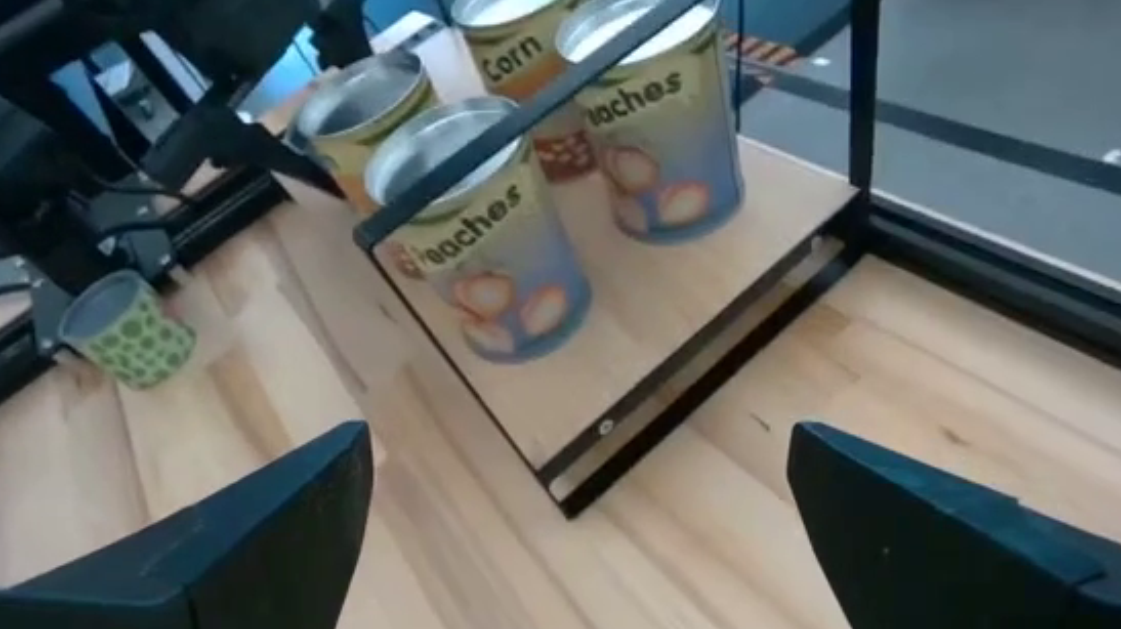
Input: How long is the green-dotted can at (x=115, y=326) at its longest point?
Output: Looks like 3.4 inches.
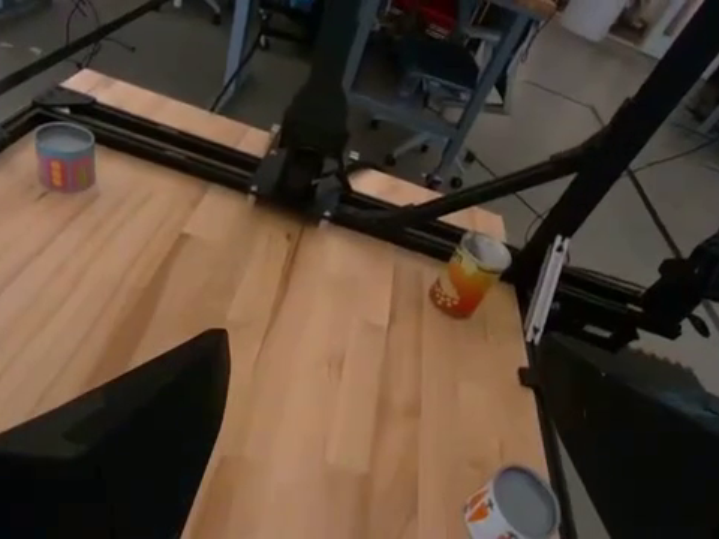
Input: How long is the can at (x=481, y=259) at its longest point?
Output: Looks like 4.4 inches.
